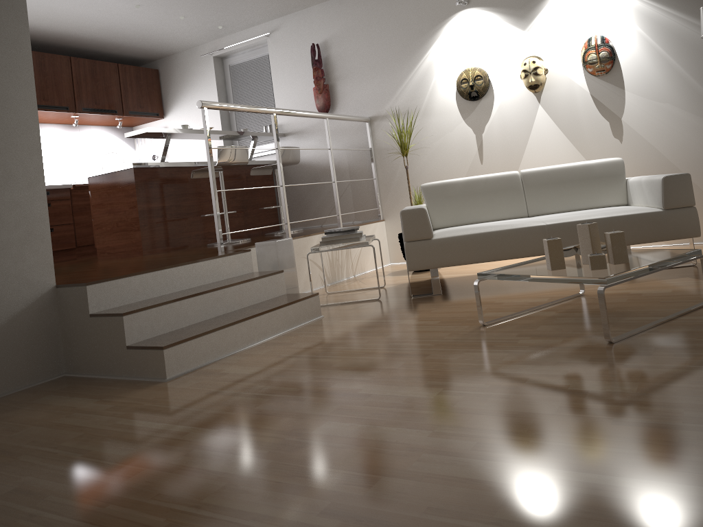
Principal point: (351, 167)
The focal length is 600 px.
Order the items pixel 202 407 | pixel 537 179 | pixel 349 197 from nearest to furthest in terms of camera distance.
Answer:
pixel 202 407, pixel 537 179, pixel 349 197

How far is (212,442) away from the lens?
184 cm

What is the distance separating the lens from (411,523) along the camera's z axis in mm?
1236

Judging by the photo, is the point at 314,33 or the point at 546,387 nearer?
the point at 546,387

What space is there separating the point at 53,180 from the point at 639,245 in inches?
242

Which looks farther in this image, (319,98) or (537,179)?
(319,98)

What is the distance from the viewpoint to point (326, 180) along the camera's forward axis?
6391mm

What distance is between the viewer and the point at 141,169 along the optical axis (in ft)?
17.0

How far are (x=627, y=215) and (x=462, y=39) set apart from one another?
2.51 metres

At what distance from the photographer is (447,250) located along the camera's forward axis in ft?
12.3

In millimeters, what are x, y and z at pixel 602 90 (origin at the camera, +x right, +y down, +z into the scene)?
(2062, -634, 4940)

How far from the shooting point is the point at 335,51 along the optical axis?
6296mm

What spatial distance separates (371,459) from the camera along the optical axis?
157cm

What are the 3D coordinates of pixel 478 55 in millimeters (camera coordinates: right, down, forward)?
(1156, -1018, 5487)

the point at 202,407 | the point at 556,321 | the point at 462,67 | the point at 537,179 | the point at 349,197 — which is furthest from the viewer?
the point at 349,197

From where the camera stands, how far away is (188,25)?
6532mm

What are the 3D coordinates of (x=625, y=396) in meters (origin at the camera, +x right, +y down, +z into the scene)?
(0.80, 0.67, 1.76)

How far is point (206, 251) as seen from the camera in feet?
14.5

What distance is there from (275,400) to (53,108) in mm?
5347

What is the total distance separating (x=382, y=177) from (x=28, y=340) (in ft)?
12.2

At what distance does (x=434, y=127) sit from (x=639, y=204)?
2.15 meters

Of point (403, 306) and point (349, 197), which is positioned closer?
point (403, 306)

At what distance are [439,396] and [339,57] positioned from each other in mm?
4721
